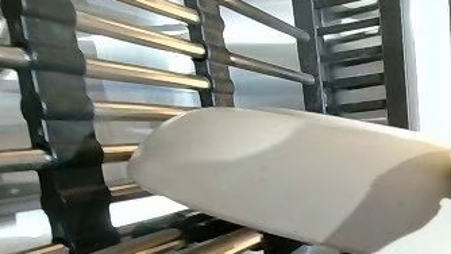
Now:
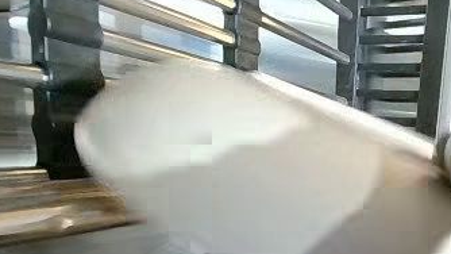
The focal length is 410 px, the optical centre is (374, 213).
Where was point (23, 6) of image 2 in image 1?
[16, 94]
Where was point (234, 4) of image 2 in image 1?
[203, 50]
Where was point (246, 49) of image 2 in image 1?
[221, 90]
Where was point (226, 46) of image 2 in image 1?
[201, 91]
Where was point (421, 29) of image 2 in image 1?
[378, 39]
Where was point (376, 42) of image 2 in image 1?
[336, 58]
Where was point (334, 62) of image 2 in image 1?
[300, 85]
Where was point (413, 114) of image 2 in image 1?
[384, 119]
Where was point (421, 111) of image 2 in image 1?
[392, 116]
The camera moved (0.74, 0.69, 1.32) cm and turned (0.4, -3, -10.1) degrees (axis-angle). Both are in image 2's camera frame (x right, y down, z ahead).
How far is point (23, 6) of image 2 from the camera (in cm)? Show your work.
Same point in image 1: (16, 94)
Lens distortion: small
Corrected for the turn = (16, 94) rotated by (-0.4, 3, 10.1) degrees = (77, 45)
Shift in x = 77 - 23 = 54 px
Pixels from centre = 77 - 374 = -297 px
Depth = (focal length · move right - pixels from centre · move ahead) / shift = (410 · 0.74 - (-297) · 1.32) / 54 = (303.4 - (-392.04)) / 54 = 695.44 / 54 = 12.9 cm
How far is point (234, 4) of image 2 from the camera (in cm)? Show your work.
Same point in image 1: (203, 50)
Lens distortion: small
Corrected for the turn = (203, 50) rotated by (-0.4, 3, 10.1) degrees = (258, 31)
Shift in y = 31 - 4 = 27 px
Pixels from centre = 31 - 213 = -182 px
Depth = (focal length · move down - pixels from centre · move ahead) / shift = (410 · 0.69 - (-182) · 1.32) / 27 = (282.9 - (-240.24)) / 27 = 523.14 / 27 = 19.4 cm
